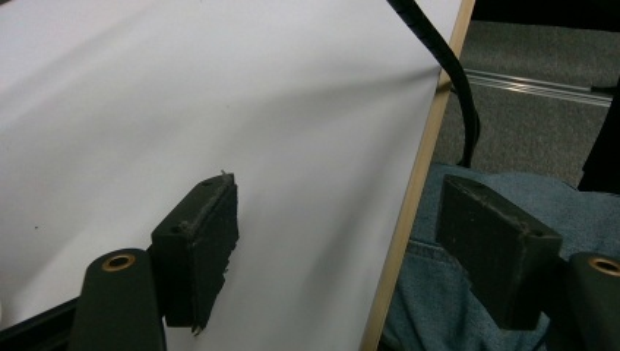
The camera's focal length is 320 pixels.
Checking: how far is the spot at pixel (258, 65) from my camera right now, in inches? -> 9.6 inches.
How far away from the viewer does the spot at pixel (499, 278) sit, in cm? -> Roughly 7.5 centimetres from the viewpoint.
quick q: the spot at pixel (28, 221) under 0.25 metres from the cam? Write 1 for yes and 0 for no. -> 1
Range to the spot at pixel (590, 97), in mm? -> About 1086 millimetres.
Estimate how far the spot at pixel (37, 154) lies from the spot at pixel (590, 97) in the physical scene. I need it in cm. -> Approximately 146.5 centimetres.
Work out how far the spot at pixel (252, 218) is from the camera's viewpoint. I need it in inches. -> Depth: 6.3 inches.
